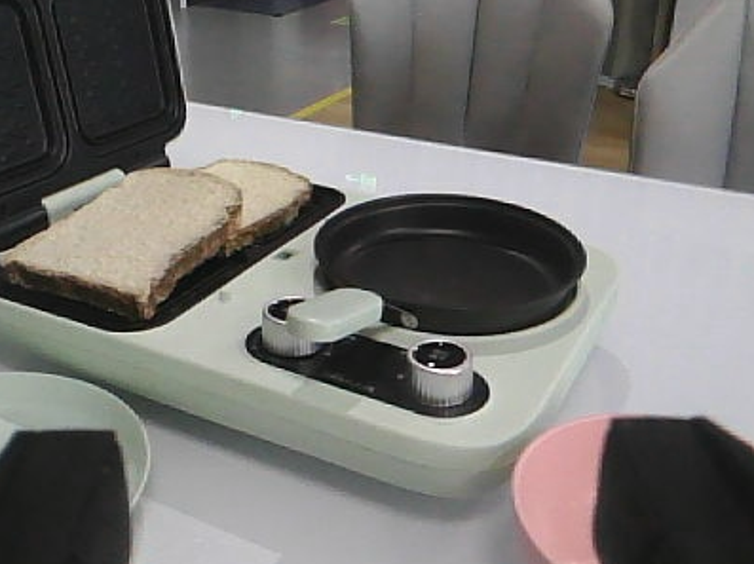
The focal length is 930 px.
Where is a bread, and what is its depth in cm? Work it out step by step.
Location: (120, 253)
Endpoints: (61, 295), (235, 185)
Apparent size = sqrt((235 - 61)**2 + (295 - 185)**2) = 206 px
True size ~ 13.2 cm
Distance from the camera = focal length * true size / apparent size = 930 * 13.2 / 206 = 59.6 cm
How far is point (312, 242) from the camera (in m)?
0.614
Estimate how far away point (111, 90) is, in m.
0.686
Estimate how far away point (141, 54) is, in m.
0.711
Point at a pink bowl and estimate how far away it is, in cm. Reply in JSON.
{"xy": [555, 481], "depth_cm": 42.7}
